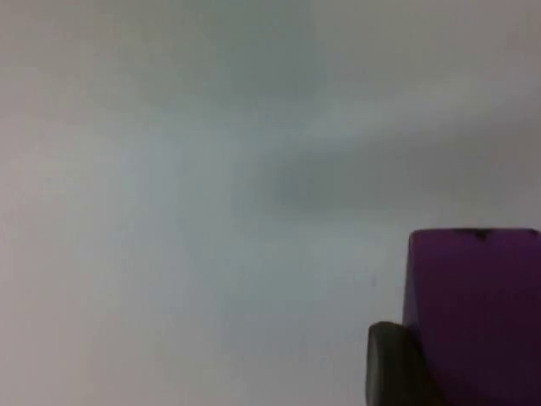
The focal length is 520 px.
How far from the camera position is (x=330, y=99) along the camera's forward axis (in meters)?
0.144

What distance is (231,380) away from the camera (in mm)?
189

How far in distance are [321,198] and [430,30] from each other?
54mm

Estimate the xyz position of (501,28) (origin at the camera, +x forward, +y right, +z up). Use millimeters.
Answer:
(135, 58, 44)

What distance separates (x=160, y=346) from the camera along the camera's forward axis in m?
0.184

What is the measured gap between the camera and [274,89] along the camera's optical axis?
14.4 cm

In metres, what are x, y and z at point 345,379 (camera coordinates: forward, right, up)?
(0.186, 0.027, -0.063)

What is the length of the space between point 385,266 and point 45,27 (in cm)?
11.9

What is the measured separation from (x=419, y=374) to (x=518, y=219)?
0.280 ft

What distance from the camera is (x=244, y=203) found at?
15.9 centimetres

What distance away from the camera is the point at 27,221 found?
165 millimetres

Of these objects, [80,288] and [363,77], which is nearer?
[363,77]

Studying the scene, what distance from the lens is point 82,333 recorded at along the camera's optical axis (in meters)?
0.183

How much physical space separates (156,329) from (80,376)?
1.49 inches

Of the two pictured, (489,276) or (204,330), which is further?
(204,330)

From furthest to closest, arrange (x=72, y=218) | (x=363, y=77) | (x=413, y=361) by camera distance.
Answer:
(x=72, y=218)
(x=363, y=77)
(x=413, y=361)

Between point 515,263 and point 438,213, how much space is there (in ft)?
0.164

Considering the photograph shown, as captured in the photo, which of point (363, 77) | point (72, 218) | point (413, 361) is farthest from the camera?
point (72, 218)

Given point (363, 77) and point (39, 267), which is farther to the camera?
point (39, 267)

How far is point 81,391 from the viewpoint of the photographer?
195 mm

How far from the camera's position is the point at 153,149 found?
15.3cm

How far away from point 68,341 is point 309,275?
0.293 feet

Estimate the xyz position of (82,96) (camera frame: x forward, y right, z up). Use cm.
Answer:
(14.7, -5.2, 2.9)
